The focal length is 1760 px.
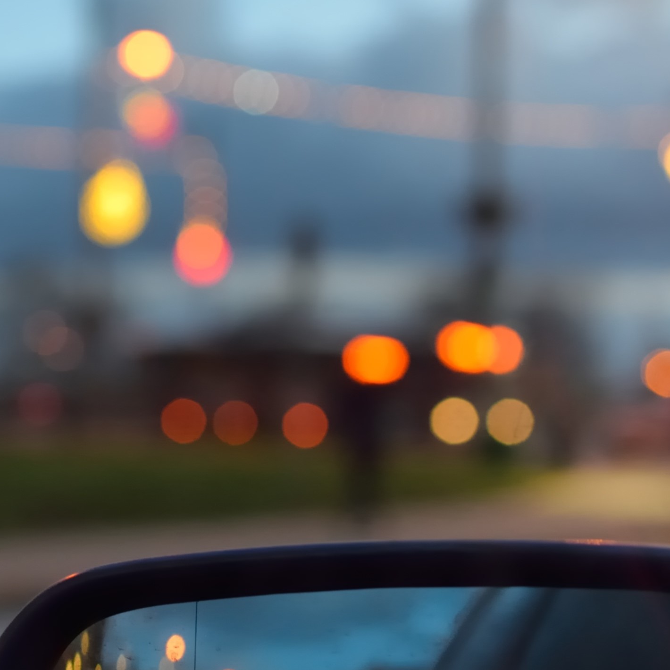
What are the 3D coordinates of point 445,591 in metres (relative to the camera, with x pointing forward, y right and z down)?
(1.68, 0.11, 0.25)

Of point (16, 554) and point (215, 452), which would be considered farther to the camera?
point (215, 452)

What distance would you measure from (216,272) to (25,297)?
36.4 m

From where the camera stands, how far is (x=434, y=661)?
1.62 meters

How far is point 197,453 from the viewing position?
35557mm

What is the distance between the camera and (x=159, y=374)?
163 ft

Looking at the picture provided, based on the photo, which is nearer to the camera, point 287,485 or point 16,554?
point 16,554

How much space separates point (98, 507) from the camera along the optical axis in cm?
2274

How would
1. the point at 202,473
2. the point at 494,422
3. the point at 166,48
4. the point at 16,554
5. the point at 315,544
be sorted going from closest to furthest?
the point at 315,544, the point at 16,554, the point at 166,48, the point at 202,473, the point at 494,422

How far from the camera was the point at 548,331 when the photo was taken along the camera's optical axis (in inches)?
2067

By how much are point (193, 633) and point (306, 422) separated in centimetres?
4070

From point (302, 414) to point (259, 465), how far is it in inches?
480

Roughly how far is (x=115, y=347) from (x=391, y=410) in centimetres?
1952

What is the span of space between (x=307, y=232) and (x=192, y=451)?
5418 millimetres

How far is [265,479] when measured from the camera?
89.5 feet

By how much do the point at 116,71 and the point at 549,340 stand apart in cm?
2782

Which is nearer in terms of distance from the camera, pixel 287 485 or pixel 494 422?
pixel 287 485

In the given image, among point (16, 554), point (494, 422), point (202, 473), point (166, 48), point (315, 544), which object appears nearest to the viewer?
point (315, 544)

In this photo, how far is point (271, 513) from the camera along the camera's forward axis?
2260cm

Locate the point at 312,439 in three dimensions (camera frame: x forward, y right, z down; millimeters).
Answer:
(41192, -528, 2467)

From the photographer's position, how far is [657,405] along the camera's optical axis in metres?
43.3

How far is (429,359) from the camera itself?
42.7 m

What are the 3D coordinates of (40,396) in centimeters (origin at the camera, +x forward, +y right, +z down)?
(5150, -869, 181)
